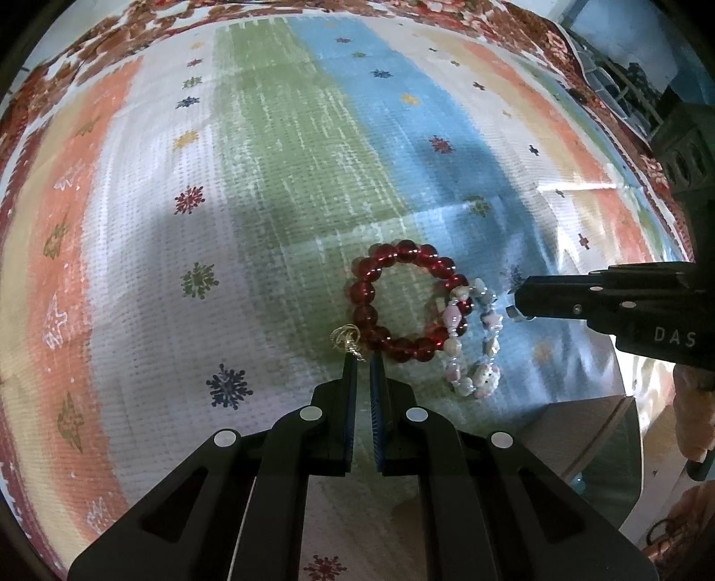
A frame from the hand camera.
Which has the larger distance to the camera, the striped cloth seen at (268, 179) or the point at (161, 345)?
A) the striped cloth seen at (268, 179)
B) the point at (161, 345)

A)

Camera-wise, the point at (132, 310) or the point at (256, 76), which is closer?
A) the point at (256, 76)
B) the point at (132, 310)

B)

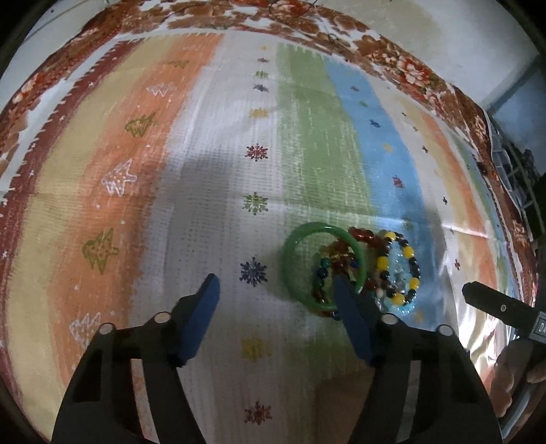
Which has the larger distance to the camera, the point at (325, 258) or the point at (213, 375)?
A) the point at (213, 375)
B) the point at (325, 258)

B)

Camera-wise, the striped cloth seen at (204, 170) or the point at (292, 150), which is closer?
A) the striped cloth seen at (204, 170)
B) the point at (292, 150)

A)

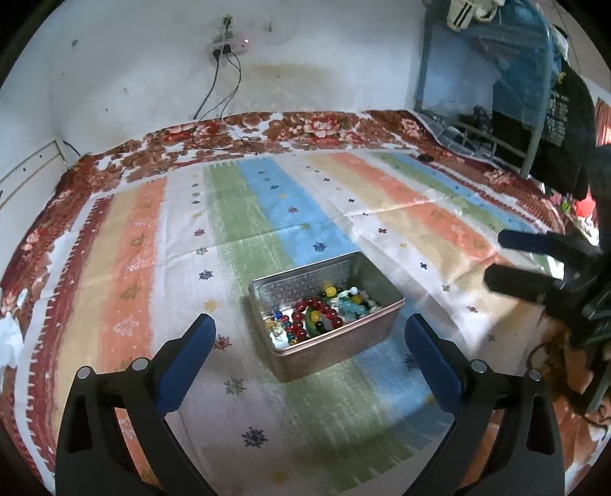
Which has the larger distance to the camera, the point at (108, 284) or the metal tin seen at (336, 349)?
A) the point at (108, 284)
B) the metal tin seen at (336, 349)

A)

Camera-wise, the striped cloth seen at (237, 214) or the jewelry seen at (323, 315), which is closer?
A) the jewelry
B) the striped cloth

A)

